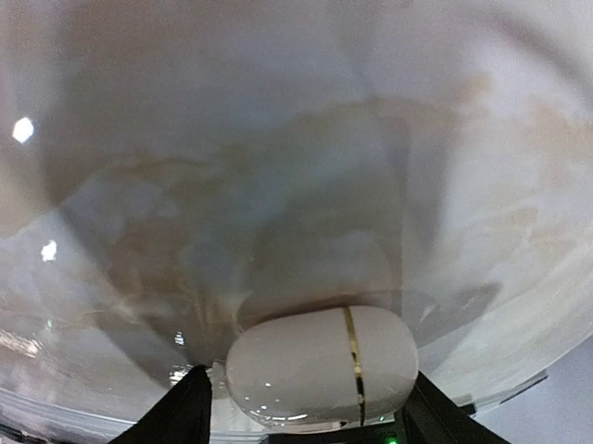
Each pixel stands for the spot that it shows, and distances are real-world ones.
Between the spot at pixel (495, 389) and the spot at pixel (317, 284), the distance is 26cm.
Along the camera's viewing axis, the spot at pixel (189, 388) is 8cm out.
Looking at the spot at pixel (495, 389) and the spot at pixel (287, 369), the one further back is the spot at pixel (495, 389).
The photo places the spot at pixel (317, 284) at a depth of 7cm.
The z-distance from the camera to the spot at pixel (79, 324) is 7cm.
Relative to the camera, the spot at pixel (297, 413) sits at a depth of 6cm.
